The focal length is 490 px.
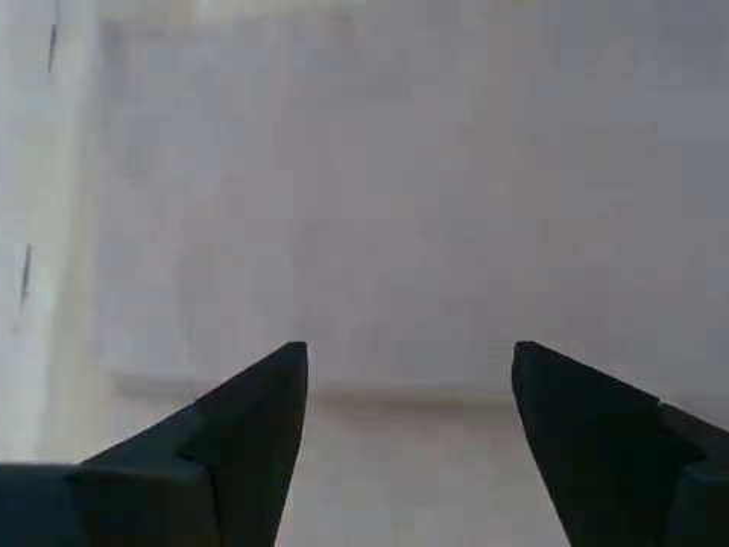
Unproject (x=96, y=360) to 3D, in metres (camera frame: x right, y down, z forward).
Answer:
(-0.095, 0.031, 0.174)

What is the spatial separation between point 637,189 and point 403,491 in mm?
114

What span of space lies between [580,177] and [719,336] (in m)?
0.059

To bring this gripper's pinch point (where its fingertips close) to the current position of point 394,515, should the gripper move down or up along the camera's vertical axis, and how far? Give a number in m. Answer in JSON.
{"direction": "down", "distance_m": 0.054}

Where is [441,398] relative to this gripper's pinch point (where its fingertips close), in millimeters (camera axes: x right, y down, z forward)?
(12, 18, 41)

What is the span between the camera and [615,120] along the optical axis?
147 mm

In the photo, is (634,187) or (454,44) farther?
(454,44)

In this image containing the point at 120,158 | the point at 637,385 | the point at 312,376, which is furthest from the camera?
the point at 120,158

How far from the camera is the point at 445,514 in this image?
0.479ft

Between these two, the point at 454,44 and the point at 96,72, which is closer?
the point at 454,44

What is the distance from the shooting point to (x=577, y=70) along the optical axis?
0.152m

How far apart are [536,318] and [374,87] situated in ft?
0.305

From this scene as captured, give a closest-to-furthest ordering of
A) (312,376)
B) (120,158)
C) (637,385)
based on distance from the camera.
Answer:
(637,385), (312,376), (120,158)

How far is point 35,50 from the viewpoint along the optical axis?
19.7cm

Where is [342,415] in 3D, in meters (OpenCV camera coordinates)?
(-0.007, 0.045, 0.155)

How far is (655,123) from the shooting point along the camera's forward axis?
5.68 inches

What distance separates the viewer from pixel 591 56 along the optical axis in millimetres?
151

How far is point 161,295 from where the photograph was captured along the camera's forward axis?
0.566 ft

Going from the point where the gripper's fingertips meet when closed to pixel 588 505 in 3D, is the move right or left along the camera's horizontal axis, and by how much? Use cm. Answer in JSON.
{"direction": "right", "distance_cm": 2.4}

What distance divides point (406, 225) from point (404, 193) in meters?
0.011

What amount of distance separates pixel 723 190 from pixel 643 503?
11.4 cm

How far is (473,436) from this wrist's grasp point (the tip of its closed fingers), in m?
0.053

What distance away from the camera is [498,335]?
14.9cm

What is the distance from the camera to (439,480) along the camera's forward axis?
14.8 cm

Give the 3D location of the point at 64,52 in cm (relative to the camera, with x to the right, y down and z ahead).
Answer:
(-11.8, -8.7, 19.4)

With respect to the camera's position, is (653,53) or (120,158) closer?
(653,53)

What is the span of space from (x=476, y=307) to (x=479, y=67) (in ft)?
0.258
